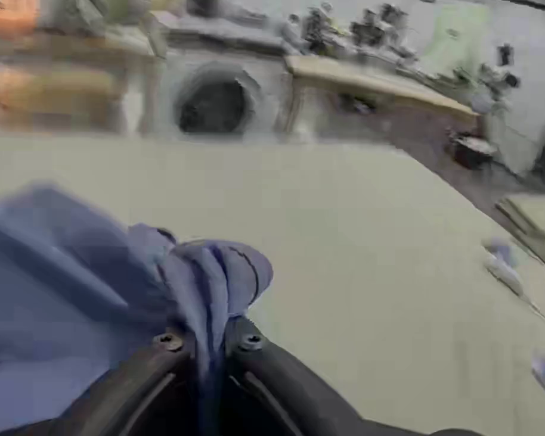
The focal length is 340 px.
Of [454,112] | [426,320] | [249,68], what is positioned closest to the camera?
[426,320]

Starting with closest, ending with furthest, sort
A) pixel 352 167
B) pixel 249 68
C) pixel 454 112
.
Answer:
pixel 352 167
pixel 249 68
pixel 454 112

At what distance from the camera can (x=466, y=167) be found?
144.67 inches

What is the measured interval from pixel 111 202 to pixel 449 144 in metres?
4.180

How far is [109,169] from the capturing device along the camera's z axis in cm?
66.0

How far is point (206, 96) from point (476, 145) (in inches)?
138.37

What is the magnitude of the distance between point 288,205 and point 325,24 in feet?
21.862

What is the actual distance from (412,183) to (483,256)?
35.8 cm

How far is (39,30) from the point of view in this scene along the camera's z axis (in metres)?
1.103

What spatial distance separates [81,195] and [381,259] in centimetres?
59.6

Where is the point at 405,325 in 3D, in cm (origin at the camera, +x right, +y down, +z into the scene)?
(22.4, 18.0, 53.1)

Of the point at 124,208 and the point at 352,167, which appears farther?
the point at 352,167

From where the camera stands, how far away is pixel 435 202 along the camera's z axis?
99.7 cm

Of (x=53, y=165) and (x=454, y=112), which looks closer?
(x=53, y=165)

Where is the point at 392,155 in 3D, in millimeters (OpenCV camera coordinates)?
(466, -226, 1257)

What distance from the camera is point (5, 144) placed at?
0.609 metres

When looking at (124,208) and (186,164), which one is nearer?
(124,208)

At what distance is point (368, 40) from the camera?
4041 millimetres

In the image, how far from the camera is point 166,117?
4.436ft

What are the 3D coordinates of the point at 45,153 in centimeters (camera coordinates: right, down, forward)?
(-50.9, -13.7, 63.8)

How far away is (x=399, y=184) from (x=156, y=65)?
1000 mm

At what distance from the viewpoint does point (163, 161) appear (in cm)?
76.0

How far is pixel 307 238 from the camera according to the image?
66.4 centimetres
